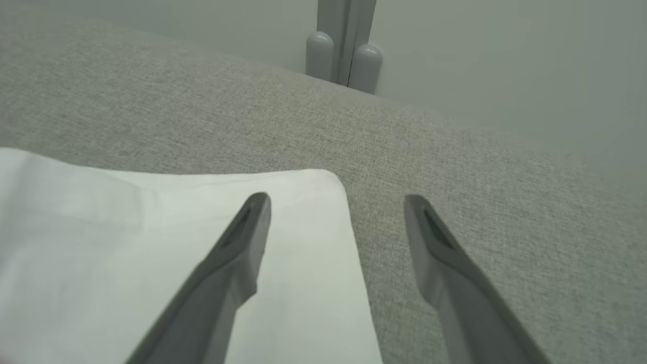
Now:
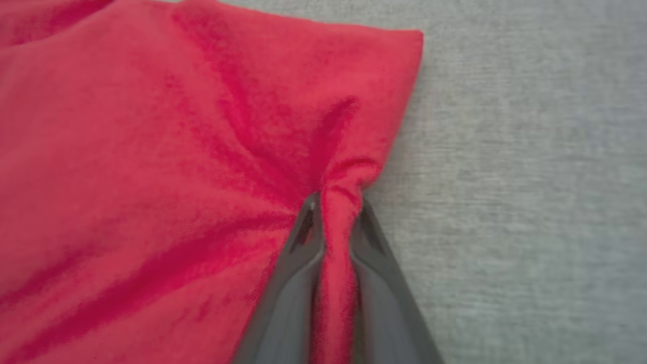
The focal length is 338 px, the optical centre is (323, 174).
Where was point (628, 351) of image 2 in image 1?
out of view
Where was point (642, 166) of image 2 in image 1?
out of view
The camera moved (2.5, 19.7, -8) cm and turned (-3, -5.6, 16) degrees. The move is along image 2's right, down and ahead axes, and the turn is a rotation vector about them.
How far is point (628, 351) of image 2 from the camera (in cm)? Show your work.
In image 1: out of view, so can't triangulate
Depth by eye ≈ 7.0 cm
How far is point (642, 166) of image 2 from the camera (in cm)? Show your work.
In image 1: out of view, so can't triangulate
Depth by eye ≈ 8.9 cm
